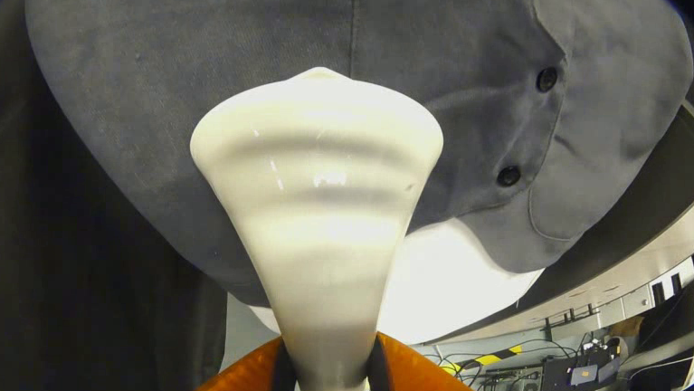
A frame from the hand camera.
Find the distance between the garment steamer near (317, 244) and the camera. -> 114 mm
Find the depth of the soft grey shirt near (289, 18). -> 91 mm
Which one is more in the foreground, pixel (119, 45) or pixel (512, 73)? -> Pixel (119, 45)
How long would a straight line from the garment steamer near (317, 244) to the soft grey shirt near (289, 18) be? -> 102 mm
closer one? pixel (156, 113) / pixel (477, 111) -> Pixel (156, 113)
